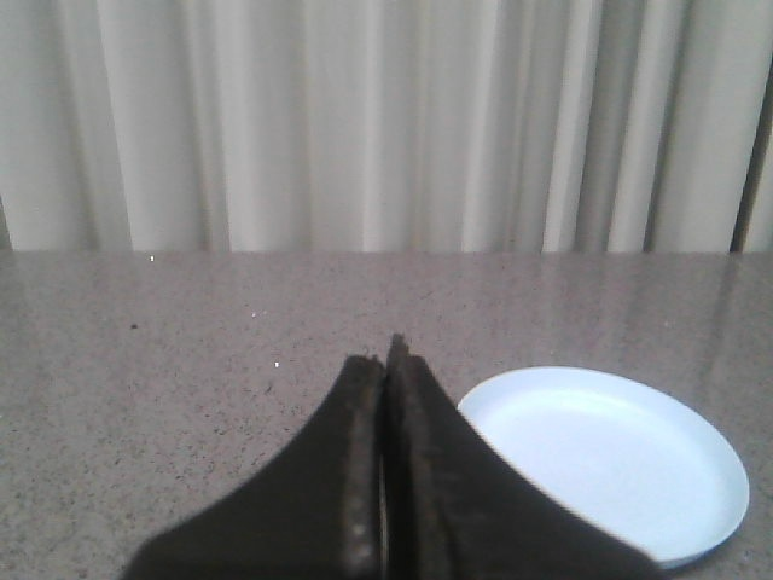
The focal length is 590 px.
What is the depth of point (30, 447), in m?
0.423
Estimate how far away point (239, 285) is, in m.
0.676
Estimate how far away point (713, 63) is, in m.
0.701
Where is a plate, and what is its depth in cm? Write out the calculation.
Location: (604, 459)
Edges: (499, 375), (738, 527)
Span in the image = sqrt((738 - 499)^2 + (527 - 375)^2) = 283 px
Actual span: about 18.6 cm
Depth = focal length * actual span / span in the image = 590 * 18.6 / 283 = 38.8 cm
